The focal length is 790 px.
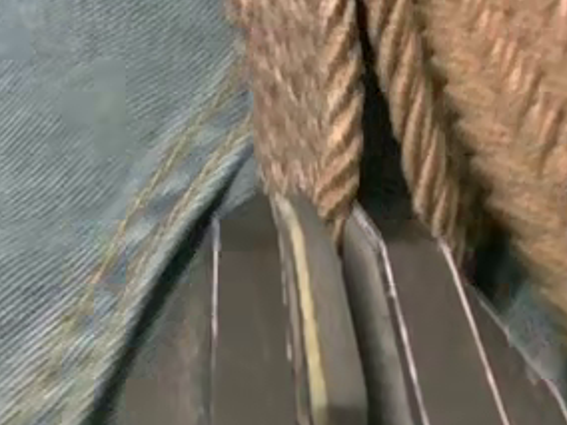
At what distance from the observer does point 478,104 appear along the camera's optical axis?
0.085 meters

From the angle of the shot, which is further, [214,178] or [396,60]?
[214,178]

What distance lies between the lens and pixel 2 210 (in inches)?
5.12

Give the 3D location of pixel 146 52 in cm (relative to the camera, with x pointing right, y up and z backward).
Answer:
(-2.4, 2.8, -13.7)

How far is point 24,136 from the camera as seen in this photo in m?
0.134

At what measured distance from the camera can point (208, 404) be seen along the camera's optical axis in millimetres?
62

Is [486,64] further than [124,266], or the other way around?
[124,266]

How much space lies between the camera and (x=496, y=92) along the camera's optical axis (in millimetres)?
84

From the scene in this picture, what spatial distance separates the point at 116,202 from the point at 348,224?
0.189ft

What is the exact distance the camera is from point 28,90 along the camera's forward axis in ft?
0.449

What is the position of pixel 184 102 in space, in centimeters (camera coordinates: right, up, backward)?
(-1.7, 1.9, -13.4)

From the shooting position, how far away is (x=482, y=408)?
0.062 m

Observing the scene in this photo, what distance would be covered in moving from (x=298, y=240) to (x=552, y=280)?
2.5cm

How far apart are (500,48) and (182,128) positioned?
59mm

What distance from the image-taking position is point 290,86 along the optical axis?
0.297 ft

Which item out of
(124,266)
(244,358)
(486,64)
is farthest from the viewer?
(124,266)

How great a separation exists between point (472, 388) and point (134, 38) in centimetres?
9.6

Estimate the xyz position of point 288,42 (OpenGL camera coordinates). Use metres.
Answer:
(0.001, 0.020, -0.090)

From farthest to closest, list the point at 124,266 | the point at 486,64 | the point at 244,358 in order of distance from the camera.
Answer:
1. the point at 124,266
2. the point at 486,64
3. the point at 244,358

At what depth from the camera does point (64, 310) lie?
12.0cm

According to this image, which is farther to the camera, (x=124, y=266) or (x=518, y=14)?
(x=124, y=266)

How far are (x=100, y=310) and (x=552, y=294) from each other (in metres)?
0.066

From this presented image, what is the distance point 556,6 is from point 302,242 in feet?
0.127
